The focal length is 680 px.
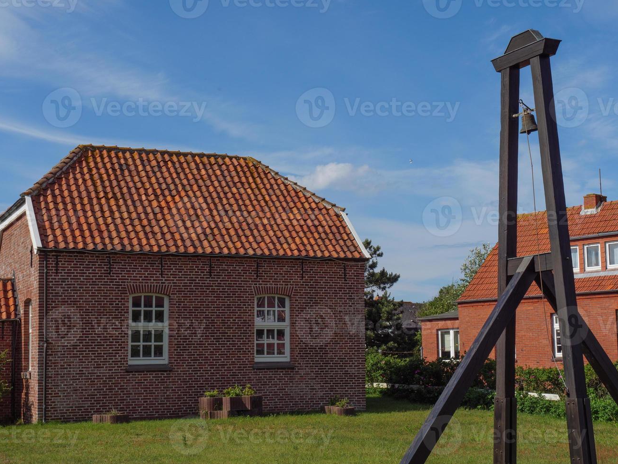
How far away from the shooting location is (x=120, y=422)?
14825mm

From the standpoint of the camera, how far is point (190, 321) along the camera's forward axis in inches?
646

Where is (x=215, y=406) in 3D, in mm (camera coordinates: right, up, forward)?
(-2136, -3958, 15534)

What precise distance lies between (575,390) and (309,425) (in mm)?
7584

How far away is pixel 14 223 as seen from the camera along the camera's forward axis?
1808 cm

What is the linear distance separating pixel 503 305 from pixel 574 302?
81 centimetres

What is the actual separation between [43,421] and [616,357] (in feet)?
57.8

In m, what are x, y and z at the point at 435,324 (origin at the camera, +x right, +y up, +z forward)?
(6.02, -4.41, 32.40)

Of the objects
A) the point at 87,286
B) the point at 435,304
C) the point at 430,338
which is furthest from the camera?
the point at 435,304

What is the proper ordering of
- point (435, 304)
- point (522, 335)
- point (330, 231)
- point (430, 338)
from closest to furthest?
point (330, 231), point (522, 335), point (430, 338), point (435, 304)

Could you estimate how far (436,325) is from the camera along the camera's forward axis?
32.3 metres

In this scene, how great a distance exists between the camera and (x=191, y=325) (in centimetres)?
1641

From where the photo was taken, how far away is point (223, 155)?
20.2 meters

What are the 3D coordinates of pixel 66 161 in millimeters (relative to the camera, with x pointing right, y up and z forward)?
(-6339, 1846, 17879)

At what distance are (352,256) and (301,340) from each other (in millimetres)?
2528

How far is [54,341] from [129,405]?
7.38 ft

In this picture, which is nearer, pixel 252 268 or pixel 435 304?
pixel 252 268

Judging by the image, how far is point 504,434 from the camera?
27.7 feet

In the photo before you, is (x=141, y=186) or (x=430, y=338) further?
(x=430, y=338)

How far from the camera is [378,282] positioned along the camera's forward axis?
137 feet

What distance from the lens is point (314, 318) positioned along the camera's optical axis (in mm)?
17407

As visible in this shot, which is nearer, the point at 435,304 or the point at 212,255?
the point at 212,255

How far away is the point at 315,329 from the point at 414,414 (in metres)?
3.18
